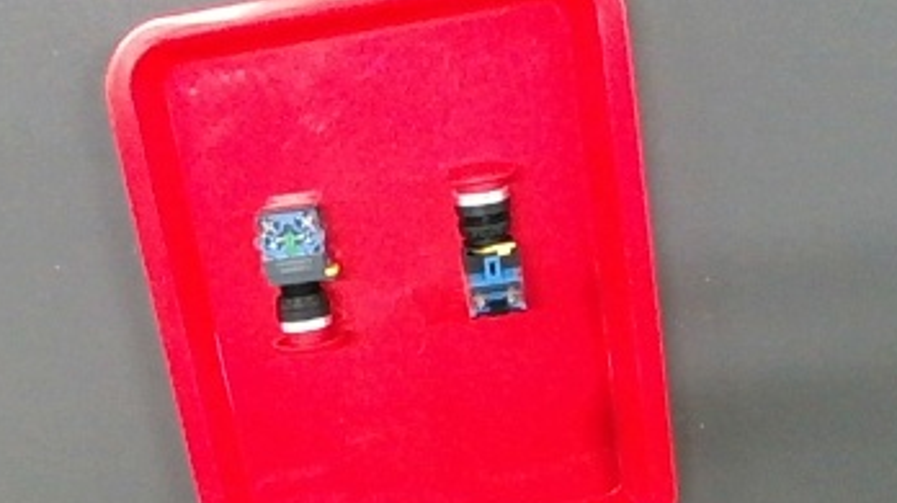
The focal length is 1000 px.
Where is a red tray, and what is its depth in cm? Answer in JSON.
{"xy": [434, 442], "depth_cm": 58.1}
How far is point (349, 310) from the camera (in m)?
0.564
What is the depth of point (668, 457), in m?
0.556
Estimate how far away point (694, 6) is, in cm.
52.0
